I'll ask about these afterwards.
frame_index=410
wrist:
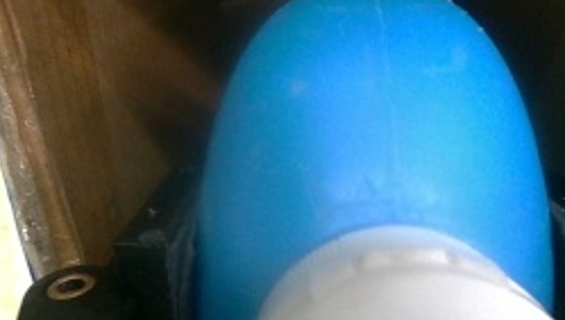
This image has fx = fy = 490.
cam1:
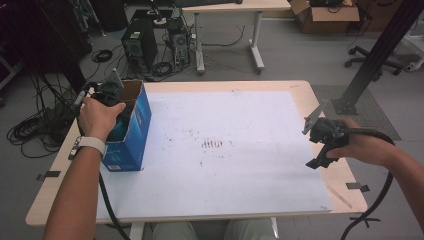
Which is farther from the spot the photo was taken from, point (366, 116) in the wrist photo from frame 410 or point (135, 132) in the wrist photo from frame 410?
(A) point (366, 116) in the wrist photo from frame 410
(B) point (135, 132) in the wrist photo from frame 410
(B)
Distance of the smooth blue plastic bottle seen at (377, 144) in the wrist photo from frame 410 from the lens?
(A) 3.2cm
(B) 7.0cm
(B)
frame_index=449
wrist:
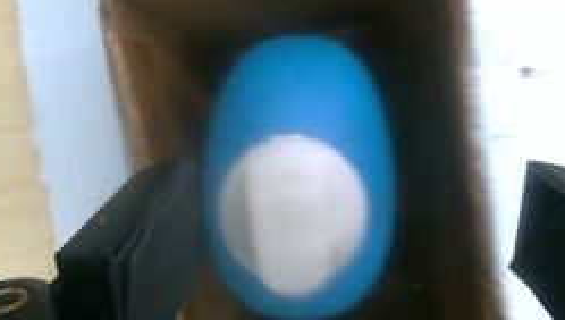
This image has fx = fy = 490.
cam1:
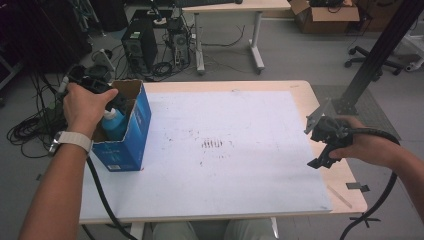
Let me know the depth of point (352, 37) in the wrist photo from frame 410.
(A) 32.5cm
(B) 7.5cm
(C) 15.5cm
(B)
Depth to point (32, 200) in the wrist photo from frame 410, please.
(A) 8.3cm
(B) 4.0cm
(A)
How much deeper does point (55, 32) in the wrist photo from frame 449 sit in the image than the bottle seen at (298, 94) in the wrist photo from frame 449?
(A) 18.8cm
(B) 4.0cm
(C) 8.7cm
(A)
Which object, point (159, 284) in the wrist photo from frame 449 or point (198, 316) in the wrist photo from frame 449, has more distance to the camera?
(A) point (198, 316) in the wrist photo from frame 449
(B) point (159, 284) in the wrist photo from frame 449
(A)
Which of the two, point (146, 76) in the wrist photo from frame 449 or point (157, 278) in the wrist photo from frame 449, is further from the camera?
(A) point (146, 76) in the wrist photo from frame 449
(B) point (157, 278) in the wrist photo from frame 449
(A)
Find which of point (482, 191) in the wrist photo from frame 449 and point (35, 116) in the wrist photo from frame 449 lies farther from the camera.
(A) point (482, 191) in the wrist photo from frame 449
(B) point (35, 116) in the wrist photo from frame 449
(B)
